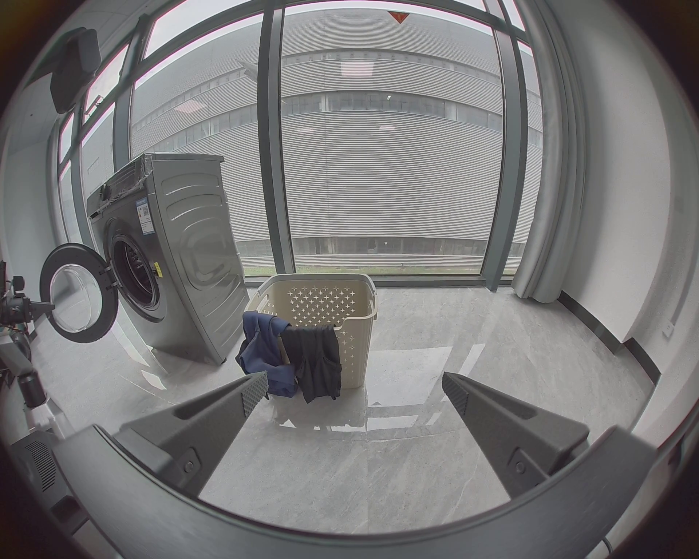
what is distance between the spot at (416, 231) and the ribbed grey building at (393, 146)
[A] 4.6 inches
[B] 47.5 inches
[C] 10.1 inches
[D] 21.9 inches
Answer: [D]
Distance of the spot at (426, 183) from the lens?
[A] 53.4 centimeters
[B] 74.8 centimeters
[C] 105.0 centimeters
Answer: [C]
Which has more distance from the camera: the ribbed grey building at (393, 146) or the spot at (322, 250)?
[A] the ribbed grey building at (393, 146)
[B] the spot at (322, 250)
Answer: [B]
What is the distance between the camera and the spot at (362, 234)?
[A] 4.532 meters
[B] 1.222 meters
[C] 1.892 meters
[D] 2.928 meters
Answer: [B]
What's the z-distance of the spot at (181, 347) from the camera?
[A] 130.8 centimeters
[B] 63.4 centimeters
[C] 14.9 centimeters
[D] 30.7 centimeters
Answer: [B]
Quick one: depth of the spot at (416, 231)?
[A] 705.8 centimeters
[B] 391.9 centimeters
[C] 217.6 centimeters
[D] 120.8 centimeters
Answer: [D]
